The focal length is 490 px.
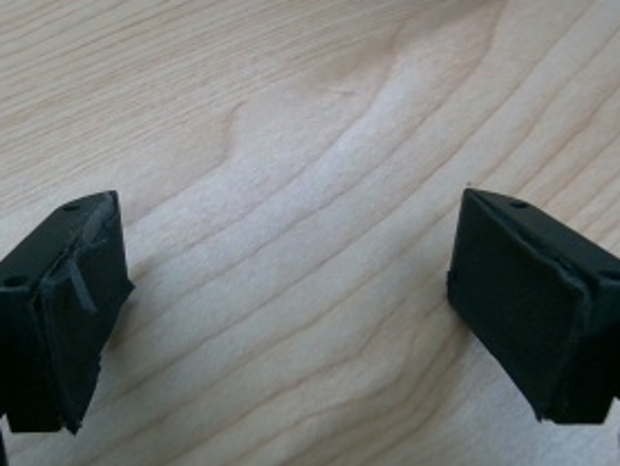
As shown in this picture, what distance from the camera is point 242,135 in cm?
12.1

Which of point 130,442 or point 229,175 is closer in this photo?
point 130,442

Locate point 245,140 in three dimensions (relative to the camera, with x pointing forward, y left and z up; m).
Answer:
(0.121, 0.016, 0.023)

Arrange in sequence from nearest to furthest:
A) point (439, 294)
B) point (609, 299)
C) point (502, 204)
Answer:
point (609, 299), point (502, 204), point (439, 294)

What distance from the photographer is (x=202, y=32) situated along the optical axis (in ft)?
0.441

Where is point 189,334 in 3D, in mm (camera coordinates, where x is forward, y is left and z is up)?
(99, 25, -21)

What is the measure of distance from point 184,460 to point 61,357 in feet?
0.119

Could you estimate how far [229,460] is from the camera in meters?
0.090

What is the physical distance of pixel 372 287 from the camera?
108 millimetres

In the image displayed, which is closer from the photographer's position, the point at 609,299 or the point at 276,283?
the point at 609,299

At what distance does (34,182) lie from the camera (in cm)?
10.9

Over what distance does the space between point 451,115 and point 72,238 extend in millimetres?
99

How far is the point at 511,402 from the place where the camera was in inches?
3.95

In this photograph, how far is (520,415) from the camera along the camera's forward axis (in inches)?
3.92

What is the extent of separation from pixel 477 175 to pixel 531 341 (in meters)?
0.056

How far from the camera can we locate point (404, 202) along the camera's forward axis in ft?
0.387

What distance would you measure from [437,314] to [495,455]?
0.093 feet

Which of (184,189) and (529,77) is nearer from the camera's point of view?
(184,189)

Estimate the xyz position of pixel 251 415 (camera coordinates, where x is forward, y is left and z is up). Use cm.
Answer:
(9.3, 1.1, -3.6)

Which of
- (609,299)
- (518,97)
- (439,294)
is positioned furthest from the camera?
(518,97)

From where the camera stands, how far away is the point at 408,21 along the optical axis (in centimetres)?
14.4

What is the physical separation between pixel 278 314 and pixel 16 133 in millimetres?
80

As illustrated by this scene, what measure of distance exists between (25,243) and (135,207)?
0.041 m
